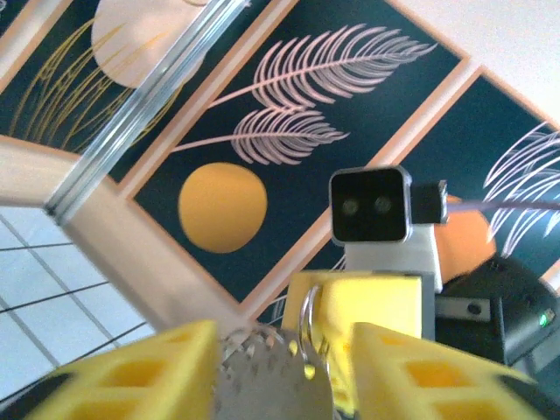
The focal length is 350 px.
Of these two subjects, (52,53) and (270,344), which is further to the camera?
(52,53)

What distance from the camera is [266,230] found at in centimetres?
66.5

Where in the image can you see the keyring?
(271, 381)

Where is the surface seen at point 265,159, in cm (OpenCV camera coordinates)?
(-2.5, -10.1, 66.7)

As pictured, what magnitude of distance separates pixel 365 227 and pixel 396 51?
56.1 centimetres

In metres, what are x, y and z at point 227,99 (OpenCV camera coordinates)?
(-0.099, -0.222, 0.680)

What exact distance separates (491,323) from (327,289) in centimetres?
10.2

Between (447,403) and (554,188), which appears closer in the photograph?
(447,403)

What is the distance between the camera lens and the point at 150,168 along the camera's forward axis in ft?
2.309

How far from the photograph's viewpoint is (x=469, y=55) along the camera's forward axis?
0.609 meters

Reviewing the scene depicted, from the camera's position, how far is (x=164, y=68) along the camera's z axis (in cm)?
67.6

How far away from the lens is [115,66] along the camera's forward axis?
593mm

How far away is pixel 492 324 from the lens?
156 mm

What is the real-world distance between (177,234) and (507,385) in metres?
0.677

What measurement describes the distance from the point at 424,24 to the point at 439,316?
631 millimetres

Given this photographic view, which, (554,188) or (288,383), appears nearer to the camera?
(288,383)

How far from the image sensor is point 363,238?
0.188 m

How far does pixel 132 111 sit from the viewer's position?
2.242 ft
